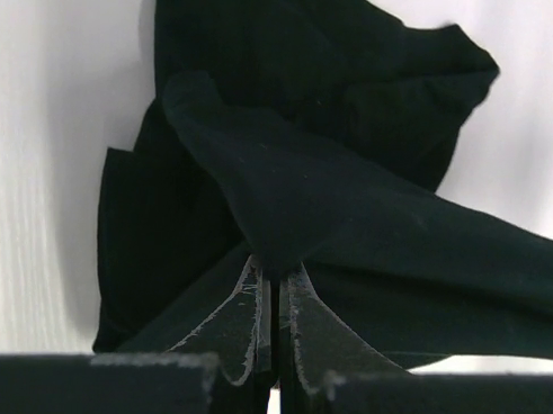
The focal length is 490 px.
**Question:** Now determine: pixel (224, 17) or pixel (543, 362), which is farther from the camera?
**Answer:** Pixel (543, 362)

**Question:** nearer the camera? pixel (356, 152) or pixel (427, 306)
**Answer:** Pixel (427, 306)

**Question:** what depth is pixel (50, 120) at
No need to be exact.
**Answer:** 240 mm

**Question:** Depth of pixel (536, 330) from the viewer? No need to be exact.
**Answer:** 229 mm

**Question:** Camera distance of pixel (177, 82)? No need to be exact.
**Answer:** 251 mm

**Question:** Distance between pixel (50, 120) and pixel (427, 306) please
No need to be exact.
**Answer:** 198 mm

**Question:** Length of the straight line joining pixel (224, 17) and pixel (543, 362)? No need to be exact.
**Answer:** 472 mm

